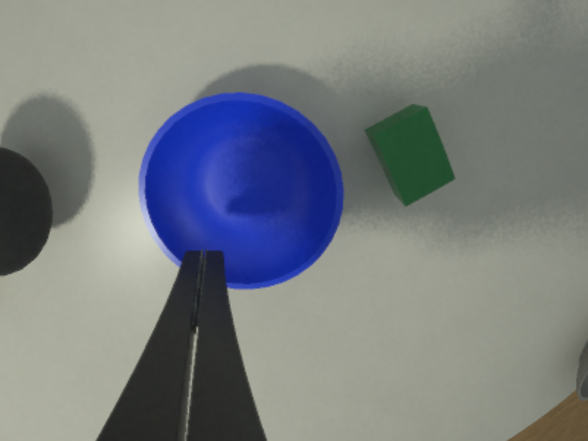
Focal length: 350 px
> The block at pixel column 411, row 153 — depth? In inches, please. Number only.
5.5
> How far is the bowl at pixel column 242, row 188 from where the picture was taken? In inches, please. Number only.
6.3
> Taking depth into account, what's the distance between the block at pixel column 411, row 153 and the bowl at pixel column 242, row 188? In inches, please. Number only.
3.0
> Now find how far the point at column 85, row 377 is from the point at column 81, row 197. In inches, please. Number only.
5.9
